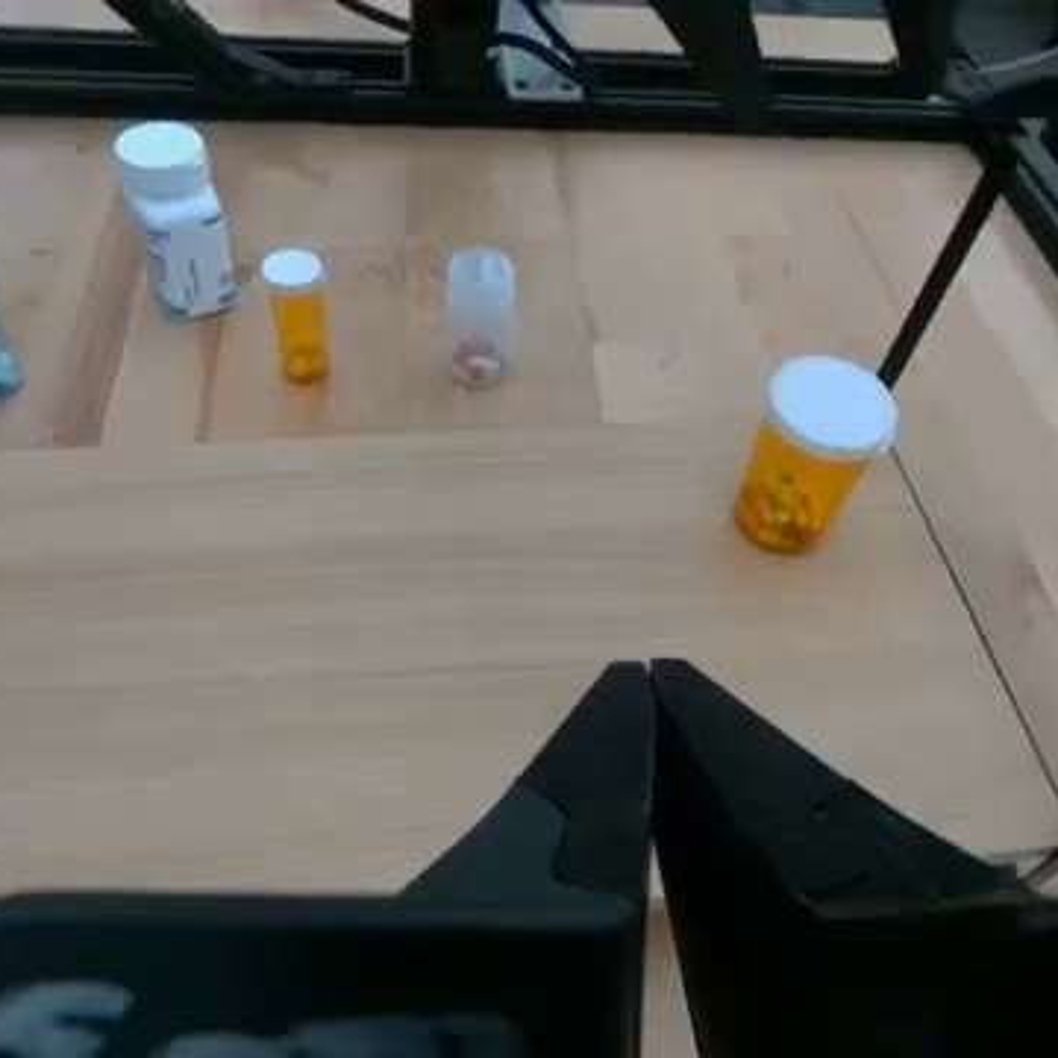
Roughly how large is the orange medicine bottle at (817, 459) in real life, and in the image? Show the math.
Real size ≈ 7.5 cm
Edges: (791, 553), (846, 361)
Apparent size = √((846 − 791)² + (553 − 361)²) = 200 px
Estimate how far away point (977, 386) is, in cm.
51.3
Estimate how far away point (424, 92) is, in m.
0.608
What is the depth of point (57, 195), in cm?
53.8
